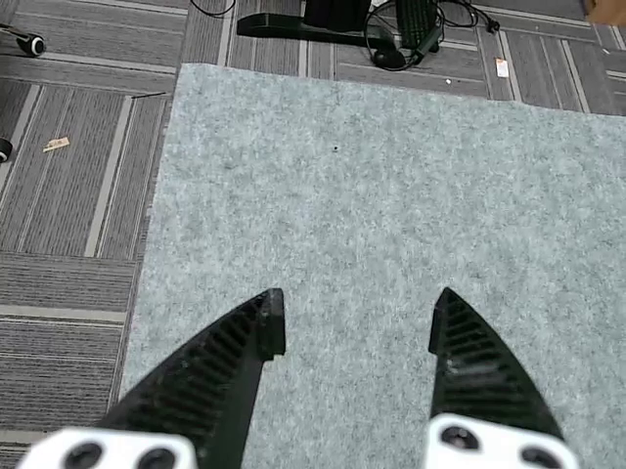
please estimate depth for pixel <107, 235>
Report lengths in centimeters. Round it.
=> About 43 cm.
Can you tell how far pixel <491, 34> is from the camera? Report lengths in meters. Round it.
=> About 0.58 m.
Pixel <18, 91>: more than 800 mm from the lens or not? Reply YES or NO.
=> NO.
